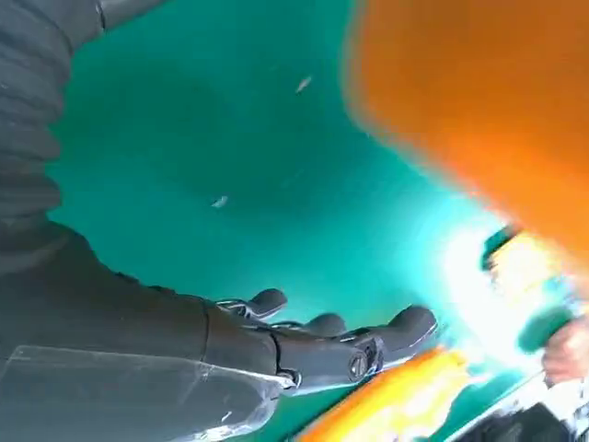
[request] ok so point (222, 100) and point (434, 301), which one is further away from the camera in this shot
[reply] point (434, 301)
[request] What's the distance to point (88, 125) from the camera position? Measure in millimeters. Just the number.
[reply] 190
[request] How far is it from point (88, 125) over to point (238, 71)? Measure in millimeters. Just the number.
[reply] 73
[request] Depth of point (199, 79) from the viewer? Measure in millimeters. Just the number.
[reply] 193
[request] So how far away from us is point (234, 40) in this picture? Measure in millimeters. Just the number.
[reply] 188
[request] How much distance separates the camera from point (238, 71)? Measure in millimeters. Just the number.
[reply] 198
[request] Could you check if point (107, 156) is closer to the camera than 130 millimetres?
[reply] No
